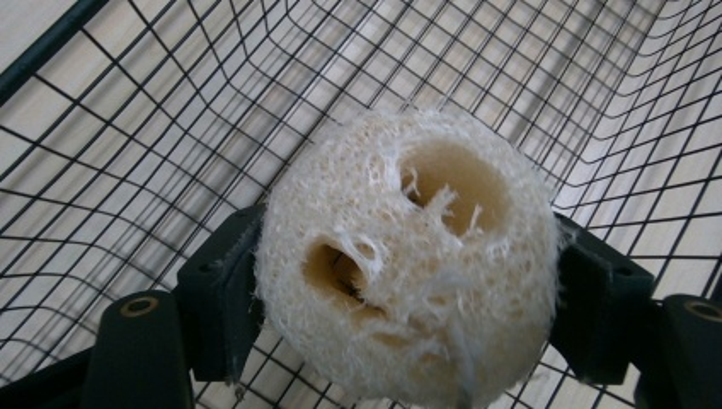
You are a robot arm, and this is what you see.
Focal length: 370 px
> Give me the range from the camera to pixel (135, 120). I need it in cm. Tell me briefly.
Along the camera's viewing axis, pixel (135, 120) is 14.6cm out.
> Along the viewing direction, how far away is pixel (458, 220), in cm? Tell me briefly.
From the viewpoint of this photo, pixel (458, 220) is 7.1cm away.
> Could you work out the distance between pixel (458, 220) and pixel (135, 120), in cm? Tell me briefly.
distance from pixel (458, 220) to pixel (135, 120) is roughly 13.7cm
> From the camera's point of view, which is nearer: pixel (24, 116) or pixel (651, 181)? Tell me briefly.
Looking at pixel (24, 116) and pixel (651, 181), what sits nearer the lens is pixel (24, 116).
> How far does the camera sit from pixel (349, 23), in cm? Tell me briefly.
Pixel (349, 23) is at a depth of 16.6cm.
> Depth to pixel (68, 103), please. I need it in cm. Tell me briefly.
From the lens, pixel (68, 103) is about 14.4cm away.
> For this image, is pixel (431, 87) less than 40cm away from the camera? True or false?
true
